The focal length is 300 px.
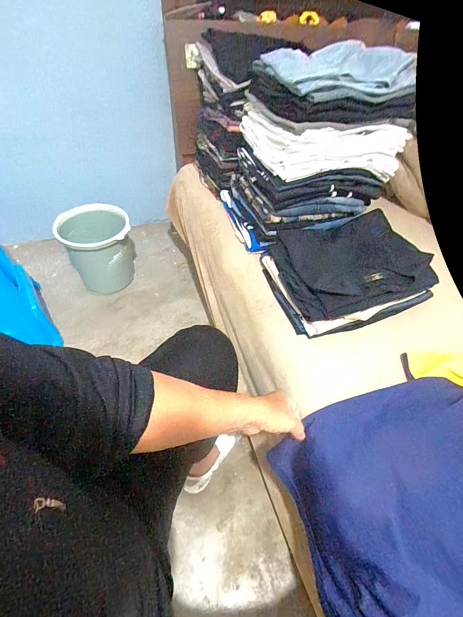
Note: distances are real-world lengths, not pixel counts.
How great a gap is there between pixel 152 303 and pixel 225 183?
514mm

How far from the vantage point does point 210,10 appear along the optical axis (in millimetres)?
697

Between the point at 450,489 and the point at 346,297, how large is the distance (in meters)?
0.351

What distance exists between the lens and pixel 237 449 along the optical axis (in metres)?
0.841

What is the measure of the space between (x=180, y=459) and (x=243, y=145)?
2.365ft

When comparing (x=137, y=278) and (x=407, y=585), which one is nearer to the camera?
(x=407, y=585)

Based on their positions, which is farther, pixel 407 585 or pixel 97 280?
pixel 97 280

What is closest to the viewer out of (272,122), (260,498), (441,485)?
(441,485)

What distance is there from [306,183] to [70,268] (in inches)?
39.41

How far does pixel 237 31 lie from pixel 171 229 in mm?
762

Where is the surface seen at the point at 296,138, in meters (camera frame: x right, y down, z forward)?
(0.128, -0.336, 0.600)

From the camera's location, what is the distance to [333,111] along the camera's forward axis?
1.898 ft

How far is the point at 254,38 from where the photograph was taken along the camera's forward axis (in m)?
0.805

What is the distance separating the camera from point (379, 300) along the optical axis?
2.021 ft

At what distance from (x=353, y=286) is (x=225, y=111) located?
0.557 m

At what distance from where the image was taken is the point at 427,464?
503mm

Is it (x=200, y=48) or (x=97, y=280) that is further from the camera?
(x=97, y=280)

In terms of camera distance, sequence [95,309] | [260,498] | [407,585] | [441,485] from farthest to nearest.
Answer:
1. [95,309]
2. [260,498]
3. [441,485]
4. [407,585]

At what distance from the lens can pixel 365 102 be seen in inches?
23.18

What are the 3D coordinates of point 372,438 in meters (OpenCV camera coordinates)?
(0.243, 0.225, 0.525)

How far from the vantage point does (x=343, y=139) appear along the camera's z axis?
628 millimetres

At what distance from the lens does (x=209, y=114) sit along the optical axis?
84.7cm

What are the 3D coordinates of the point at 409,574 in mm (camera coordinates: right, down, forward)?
(247, 368, 420)
